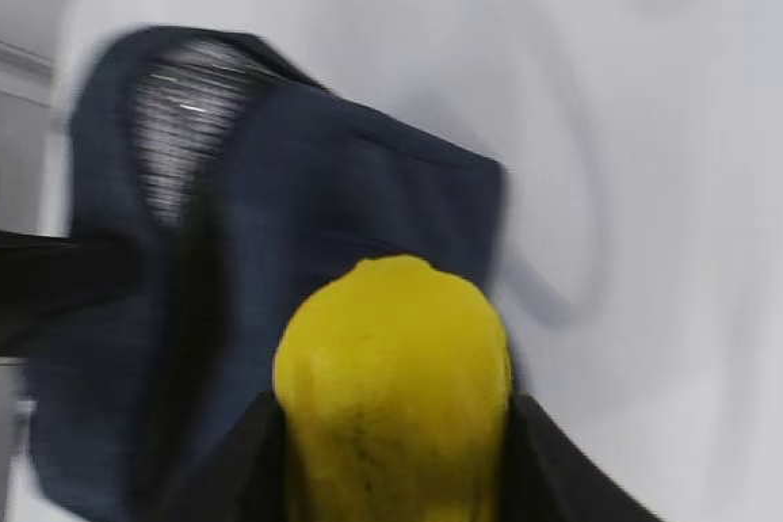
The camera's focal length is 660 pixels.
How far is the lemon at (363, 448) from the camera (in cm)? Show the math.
Actual size ≈ 3.4 cm
Endpoints: (289, 448), (500, 448)
Size in the image = 500 - 289 = 211 px
Distance from the camera = focal length * actual size / size in the image = 660 * 3.4 / 211 = 10.6 cm
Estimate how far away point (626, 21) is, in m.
0.345
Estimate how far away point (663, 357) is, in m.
0.330
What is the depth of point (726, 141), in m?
0.317
